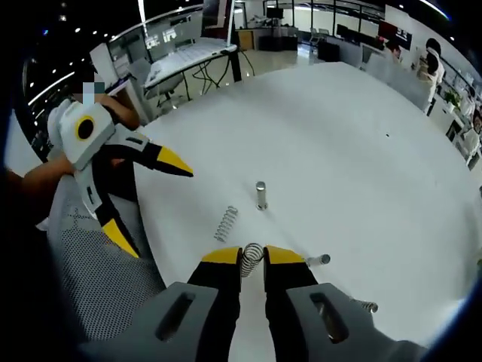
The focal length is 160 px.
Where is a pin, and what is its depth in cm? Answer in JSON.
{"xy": [320, 260], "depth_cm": 13.5}
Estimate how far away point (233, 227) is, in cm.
22.5
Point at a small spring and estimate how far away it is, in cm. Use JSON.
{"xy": [252, 253], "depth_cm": 11.4}
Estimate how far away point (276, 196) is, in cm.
24.6
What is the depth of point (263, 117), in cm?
36.6
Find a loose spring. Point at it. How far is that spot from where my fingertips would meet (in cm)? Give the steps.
Where the fingertips would meet: at (252, 250), depth ≈ 12.5 cm
Loose spring: at (225, 223), depth ≈ 22.9 cm
Forward = object depth − fingertip depth = 22.9 − 12.5 = 10.4 cm
Right of the fingertips ≈ -3.7 cm
Down from the fingertips ≈ 0.6 cm
Straight-line distance = √(forward² + right² + down²) = √(10.4² + (-3.7)² + 0.6²) = 11.1 cm
